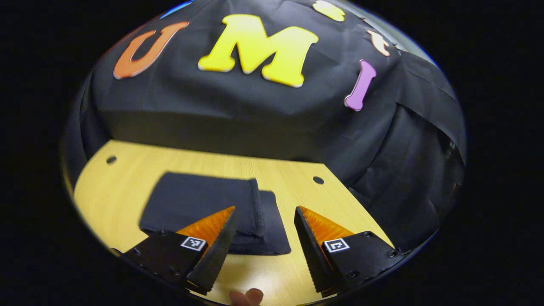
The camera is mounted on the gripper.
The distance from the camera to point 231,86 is 34.2cm.
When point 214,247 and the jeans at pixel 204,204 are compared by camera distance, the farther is the jeans at pixel 204,204.
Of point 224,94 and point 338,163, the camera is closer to point 224,94.
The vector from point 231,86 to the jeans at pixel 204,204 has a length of 37.2cm.
